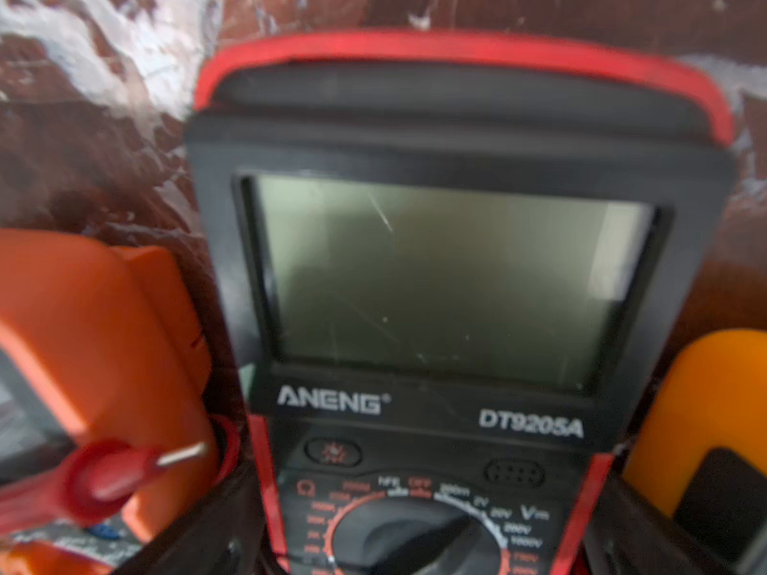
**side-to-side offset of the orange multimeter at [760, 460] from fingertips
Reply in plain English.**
6.4 centimeters right to line up with the orange multimeter at [760, 460].

